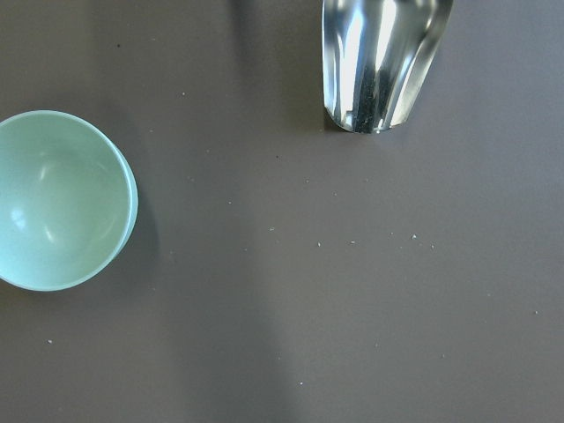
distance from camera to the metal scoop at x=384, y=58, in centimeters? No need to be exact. 32 cm
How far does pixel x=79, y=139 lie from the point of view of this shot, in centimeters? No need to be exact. 33 cm
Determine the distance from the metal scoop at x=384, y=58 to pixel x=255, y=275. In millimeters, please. 208 mm
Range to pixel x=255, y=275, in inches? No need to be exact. 14 in
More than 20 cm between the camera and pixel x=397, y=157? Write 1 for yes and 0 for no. 1
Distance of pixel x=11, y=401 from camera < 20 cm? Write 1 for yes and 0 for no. 0
